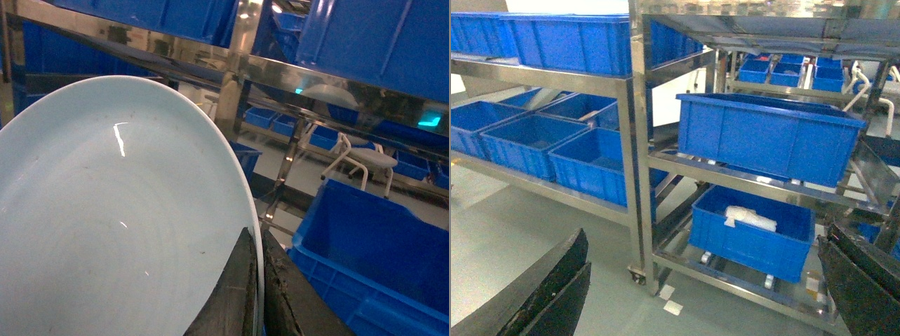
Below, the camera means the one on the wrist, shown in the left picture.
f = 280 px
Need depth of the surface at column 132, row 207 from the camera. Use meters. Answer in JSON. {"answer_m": 0.130}
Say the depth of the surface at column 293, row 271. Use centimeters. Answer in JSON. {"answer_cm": 7.6}
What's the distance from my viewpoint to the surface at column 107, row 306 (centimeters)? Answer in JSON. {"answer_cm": 11.7}
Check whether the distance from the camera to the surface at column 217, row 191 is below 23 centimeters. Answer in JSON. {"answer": true}
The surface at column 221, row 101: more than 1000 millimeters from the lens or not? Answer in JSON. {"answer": false}
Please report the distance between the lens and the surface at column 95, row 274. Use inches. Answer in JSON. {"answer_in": 4.9}
